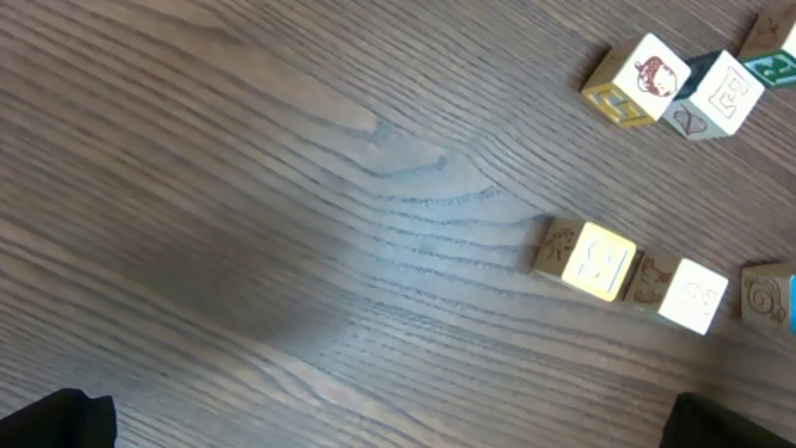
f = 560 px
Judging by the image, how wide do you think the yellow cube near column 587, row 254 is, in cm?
4.0cm

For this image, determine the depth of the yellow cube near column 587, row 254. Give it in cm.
26.0cm

